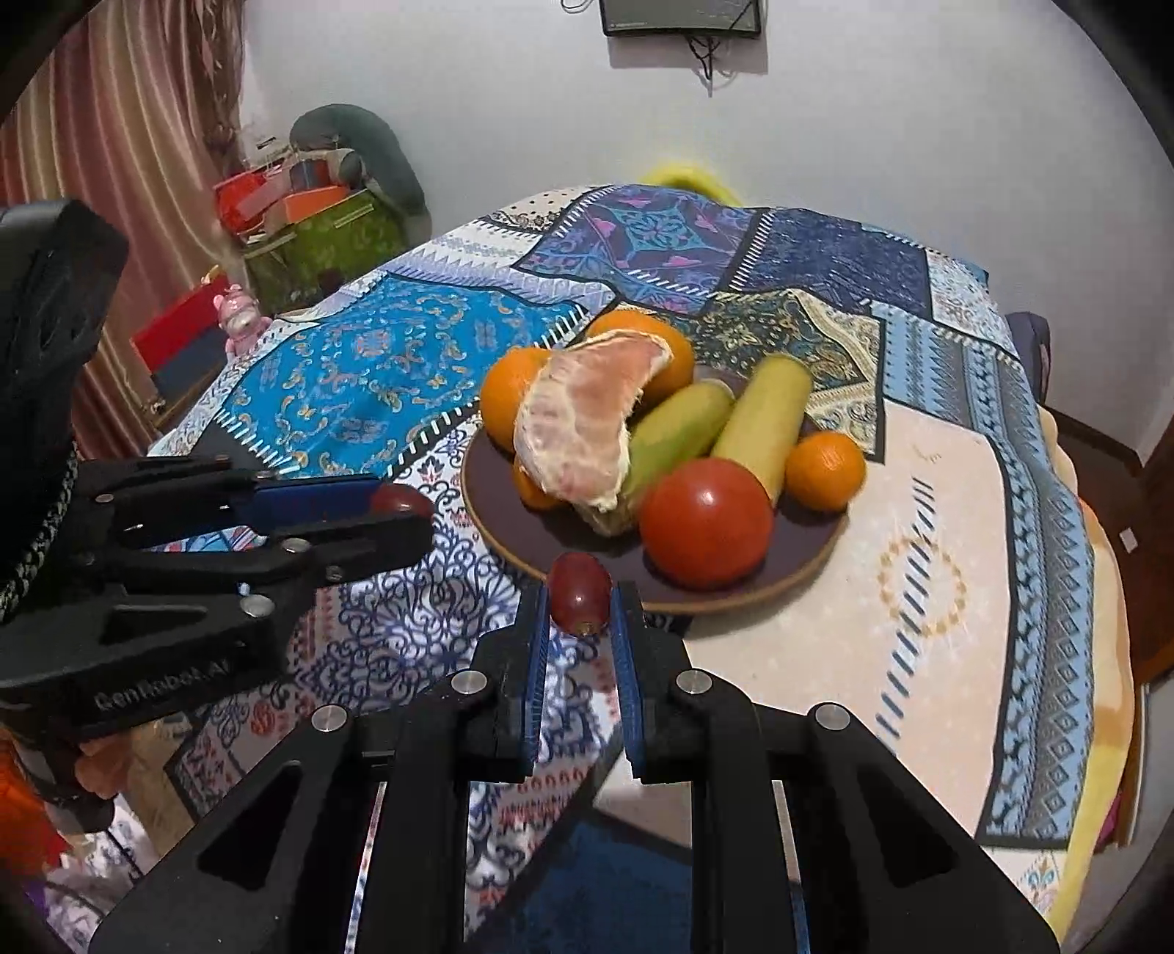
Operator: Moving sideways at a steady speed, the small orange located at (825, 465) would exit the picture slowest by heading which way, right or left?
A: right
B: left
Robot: B
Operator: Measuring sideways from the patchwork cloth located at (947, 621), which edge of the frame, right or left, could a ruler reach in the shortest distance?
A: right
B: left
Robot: A
